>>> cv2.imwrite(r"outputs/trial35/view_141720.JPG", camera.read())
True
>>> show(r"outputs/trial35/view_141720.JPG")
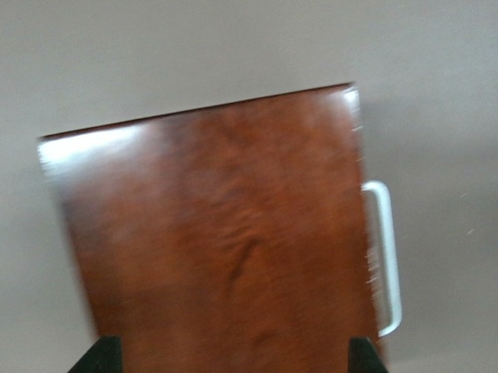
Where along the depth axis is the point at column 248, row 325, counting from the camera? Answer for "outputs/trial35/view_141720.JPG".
13.3in.

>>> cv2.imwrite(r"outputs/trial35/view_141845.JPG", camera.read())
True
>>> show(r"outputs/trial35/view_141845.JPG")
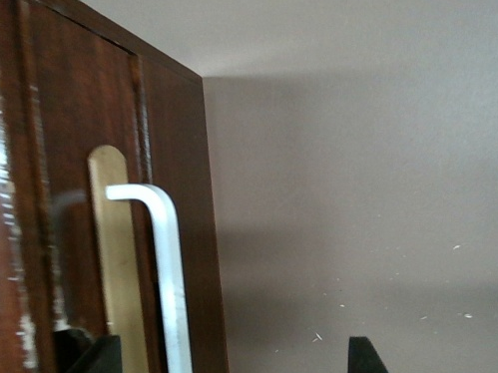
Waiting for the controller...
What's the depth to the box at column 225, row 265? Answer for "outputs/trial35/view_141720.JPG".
Roughly 13.1in from the viewpoint.

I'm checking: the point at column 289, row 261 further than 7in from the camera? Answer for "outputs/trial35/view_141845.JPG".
yes

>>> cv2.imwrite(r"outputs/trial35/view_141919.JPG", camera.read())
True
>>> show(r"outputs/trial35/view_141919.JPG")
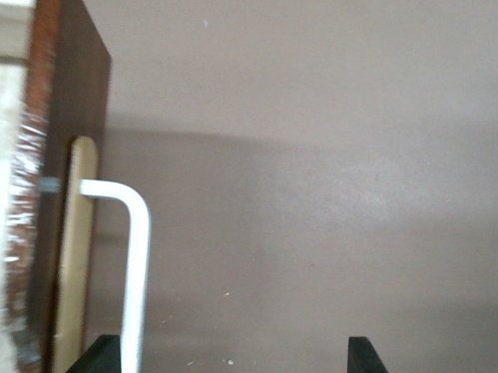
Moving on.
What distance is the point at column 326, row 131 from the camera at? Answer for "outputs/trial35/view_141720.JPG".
Depth: 12.5in.

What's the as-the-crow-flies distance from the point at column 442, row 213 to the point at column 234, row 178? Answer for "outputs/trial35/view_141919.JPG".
approx 7.2in

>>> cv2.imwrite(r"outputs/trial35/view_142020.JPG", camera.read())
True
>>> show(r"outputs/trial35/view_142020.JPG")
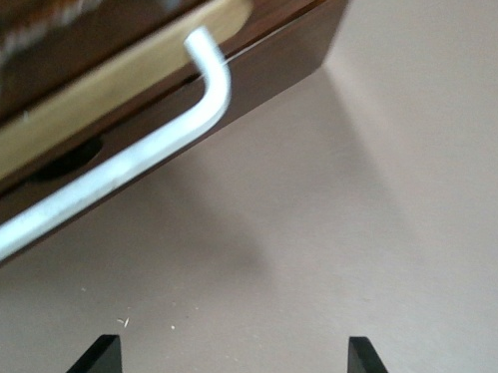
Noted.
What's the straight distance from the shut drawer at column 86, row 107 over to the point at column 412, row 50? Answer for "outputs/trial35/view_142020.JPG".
My estimate is 10.3in.

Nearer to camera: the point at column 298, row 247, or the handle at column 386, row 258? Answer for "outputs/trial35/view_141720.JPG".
Looks like the point at column 298, row 247.

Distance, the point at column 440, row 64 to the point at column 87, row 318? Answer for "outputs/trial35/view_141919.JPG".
They're about 14.9in apart.

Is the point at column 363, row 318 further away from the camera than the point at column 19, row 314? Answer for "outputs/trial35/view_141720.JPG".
no

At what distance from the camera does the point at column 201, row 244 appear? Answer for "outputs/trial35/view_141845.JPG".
12.4in.

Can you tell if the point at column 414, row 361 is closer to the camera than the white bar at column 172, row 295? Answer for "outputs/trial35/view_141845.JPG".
no

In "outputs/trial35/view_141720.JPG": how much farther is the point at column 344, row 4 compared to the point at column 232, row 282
6.9in.

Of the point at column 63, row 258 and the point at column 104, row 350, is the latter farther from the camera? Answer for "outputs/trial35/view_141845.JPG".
no

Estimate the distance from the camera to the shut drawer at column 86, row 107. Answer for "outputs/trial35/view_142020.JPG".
It's 5.7in away.

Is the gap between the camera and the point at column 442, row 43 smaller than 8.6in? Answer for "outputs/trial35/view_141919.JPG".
no

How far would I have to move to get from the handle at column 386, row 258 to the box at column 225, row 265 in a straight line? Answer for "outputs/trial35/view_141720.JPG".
Around 12.3in, point to point.

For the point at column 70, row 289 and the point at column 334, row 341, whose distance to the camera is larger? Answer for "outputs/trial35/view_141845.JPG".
The point at column 334, row 341 is farther.

